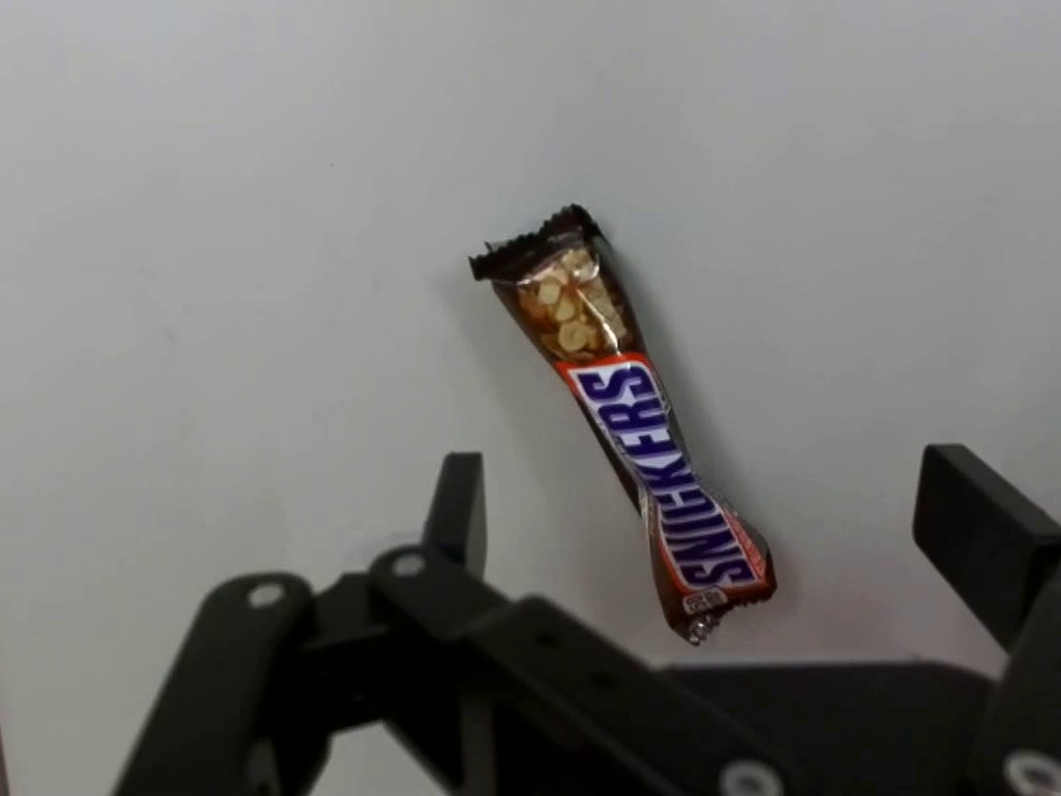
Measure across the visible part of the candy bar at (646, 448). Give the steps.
Actual span ≈ 12.0 cm
Edge pixels: (526, 233), (735, 607)
Apparent span = √((735 - 526)² + (607 - 233)²) = 428 px
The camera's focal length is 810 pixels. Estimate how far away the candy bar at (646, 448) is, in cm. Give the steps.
Distance = focal length · actual span / apparent span = 810 · 12.0 / 428 = 22.7 cm
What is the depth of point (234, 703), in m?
0.089
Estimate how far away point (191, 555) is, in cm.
26.2
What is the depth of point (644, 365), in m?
0.210
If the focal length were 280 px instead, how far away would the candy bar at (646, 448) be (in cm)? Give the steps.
Distance = focal length · actual span / apparent span = 280 · 12.0 / 428 = 7.9 cm
